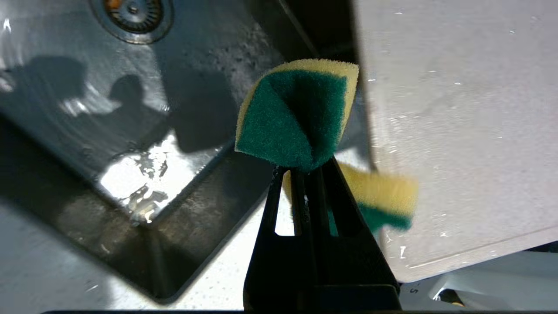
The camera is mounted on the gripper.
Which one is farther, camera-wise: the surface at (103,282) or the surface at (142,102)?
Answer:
the surface at (142,102)
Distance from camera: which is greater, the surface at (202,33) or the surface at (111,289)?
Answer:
the surface at (202,33)
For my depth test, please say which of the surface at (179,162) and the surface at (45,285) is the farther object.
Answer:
the surface at (179,162)
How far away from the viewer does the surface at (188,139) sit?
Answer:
488 millimeters
